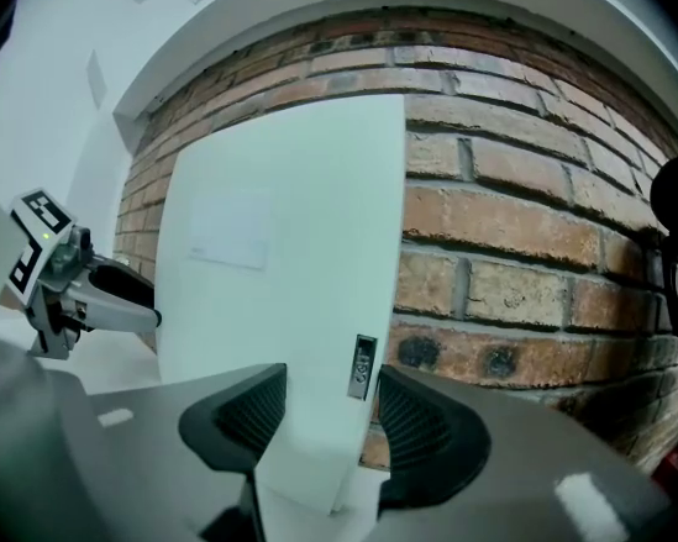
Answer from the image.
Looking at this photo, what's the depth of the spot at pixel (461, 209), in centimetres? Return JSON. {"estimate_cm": 13.9}
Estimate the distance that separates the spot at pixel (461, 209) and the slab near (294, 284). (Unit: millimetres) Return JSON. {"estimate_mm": 146}
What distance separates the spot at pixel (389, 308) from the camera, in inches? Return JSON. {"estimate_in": 3.5}
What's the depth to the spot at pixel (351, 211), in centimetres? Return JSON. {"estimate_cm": 9.6}
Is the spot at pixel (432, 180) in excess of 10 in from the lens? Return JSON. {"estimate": false}
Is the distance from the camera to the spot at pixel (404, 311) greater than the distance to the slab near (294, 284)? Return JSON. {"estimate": true}
